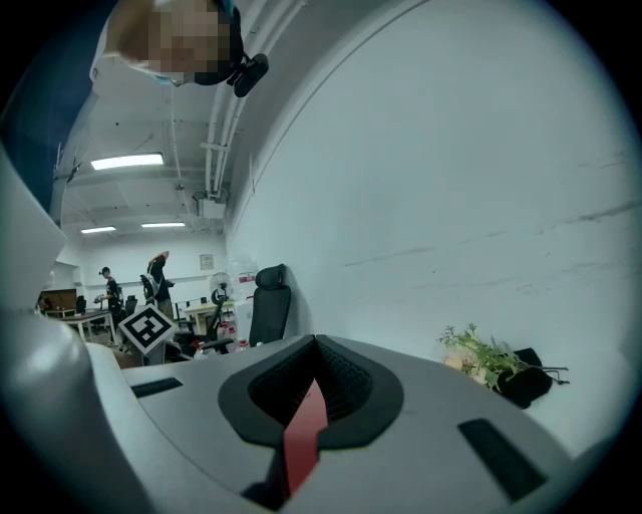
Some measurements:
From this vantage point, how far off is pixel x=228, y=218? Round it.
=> ~3.4 m
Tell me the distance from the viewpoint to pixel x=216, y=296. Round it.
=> ~1.6 m
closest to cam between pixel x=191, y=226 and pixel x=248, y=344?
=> pixel x=248, y=344
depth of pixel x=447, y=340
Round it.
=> ~0.3 m
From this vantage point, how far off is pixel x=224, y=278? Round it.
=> ~3.4 m
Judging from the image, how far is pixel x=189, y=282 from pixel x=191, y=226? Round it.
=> ~1.6 m
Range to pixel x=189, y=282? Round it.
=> ~3.6 m
